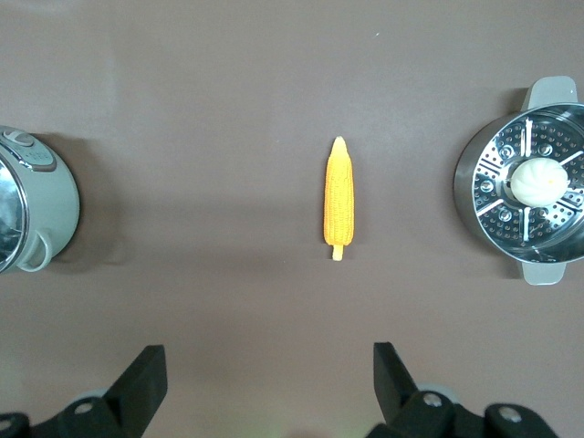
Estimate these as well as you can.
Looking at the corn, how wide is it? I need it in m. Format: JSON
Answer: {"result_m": 0.046}
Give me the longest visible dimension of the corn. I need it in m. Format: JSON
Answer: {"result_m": 0.208}
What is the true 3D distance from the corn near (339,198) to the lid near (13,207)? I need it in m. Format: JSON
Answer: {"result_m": 0.543}
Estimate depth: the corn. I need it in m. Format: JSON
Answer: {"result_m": 0.578}
